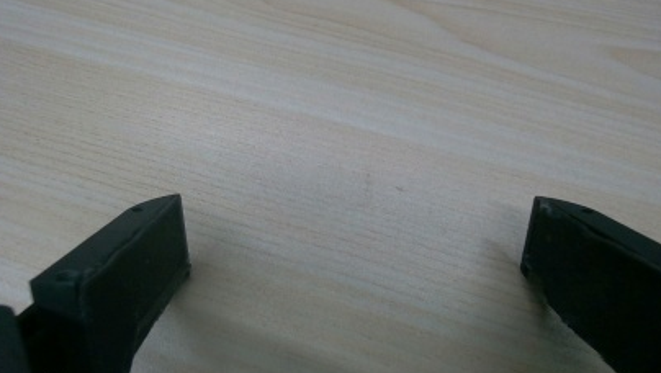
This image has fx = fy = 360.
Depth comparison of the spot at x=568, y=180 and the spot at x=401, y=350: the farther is the spot at x=568, y=180.
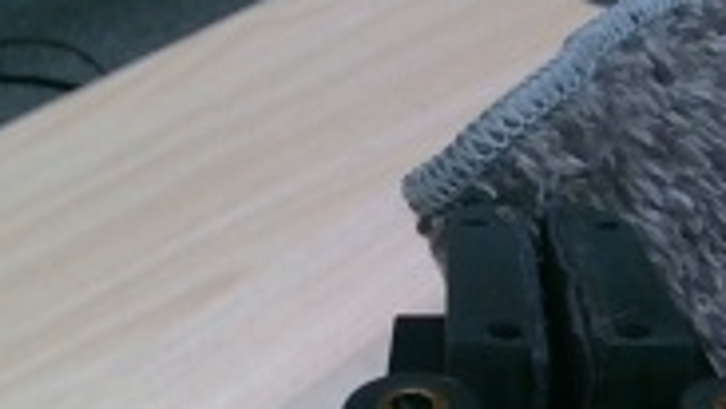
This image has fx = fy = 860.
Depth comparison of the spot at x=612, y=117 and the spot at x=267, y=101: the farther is the spot at x=267, y=101.
